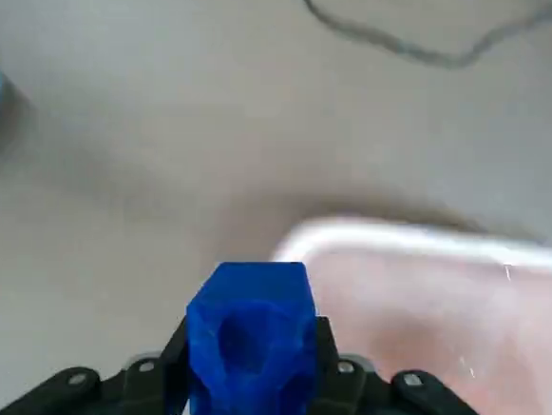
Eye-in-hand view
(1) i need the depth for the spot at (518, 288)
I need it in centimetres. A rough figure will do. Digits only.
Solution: 44
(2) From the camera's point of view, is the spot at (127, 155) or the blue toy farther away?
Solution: spot at (127, 155)
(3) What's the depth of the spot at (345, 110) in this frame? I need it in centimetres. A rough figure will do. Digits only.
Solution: 41
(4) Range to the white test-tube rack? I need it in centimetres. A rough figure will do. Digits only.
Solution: not in the image
